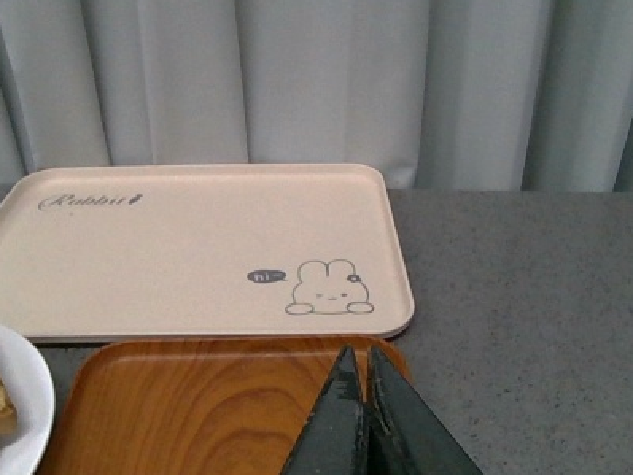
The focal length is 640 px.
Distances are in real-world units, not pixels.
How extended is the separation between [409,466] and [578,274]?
503 mm

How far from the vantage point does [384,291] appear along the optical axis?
1.670 ft

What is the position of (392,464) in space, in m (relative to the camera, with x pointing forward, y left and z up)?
(0.077, -0.009, -0.027)

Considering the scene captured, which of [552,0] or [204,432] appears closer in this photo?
[204,432]

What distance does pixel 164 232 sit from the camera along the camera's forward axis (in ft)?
1.905

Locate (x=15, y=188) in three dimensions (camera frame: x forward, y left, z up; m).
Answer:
(0.623, 0.304, 0.050)

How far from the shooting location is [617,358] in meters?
0.450

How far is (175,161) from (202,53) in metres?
0.123

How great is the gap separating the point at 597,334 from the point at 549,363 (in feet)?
0.176

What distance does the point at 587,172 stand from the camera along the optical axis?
0.664 meters

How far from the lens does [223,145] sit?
652 mm

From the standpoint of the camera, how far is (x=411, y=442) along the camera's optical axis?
7.8cm

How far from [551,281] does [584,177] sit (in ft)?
0.643

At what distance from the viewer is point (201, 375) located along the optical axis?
43.0 centimetres

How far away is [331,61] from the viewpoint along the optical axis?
60.5 centimetres

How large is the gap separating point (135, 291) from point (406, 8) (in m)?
0.346

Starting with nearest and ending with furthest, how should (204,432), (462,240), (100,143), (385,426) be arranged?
(385,426) → (204,432) → (462,240) → (100,143)

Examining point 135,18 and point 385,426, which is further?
point 135,18

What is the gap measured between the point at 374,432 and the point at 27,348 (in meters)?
0.375

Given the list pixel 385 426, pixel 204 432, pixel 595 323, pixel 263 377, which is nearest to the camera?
pixel 385 426

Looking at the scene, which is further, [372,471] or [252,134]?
[252,134]

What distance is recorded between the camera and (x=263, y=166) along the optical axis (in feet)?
2.173

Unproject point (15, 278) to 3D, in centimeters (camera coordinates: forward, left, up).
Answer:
(52.0, 25.3, -3.5)
